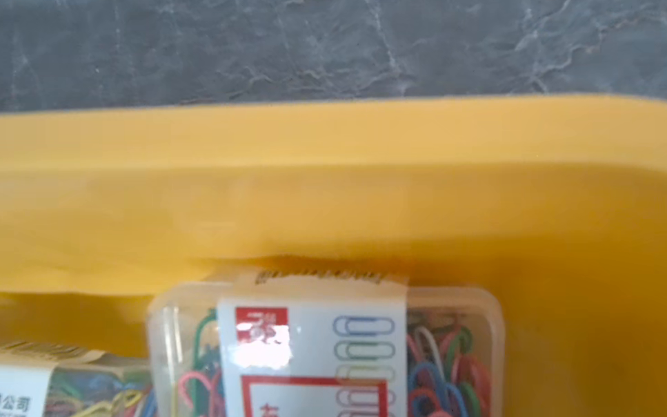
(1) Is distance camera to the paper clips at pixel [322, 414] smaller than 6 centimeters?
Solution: no
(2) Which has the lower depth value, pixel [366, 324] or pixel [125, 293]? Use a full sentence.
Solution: Comparing pixel [366, 324] with pixel [125, 293], the nearer to the camera is pixel [366, 324].
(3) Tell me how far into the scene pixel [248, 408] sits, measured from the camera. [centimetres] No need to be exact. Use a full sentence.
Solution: From the viewpoint of this photo, pixel [248, 408] is 10 centimeters away.
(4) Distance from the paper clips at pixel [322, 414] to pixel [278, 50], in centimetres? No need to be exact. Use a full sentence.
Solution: The direct distance between pixel [278, 50] and the paper clips at pixel [322, 414] works out to 10 centimeters.
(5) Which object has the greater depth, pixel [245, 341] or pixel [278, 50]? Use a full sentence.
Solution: Of pixel [245, 341] and pixel [278, 50], the more distant from the viewpoint is pixel [278, 50].
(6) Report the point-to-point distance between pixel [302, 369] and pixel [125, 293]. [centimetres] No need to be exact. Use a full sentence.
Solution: The estimated distance from pixel [125, 293] to pixel [302, 369] is 6 centimeters.
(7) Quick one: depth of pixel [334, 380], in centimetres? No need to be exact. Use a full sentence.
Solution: The camera sees pixel [334, 380] at a depth of 9 centimeters.
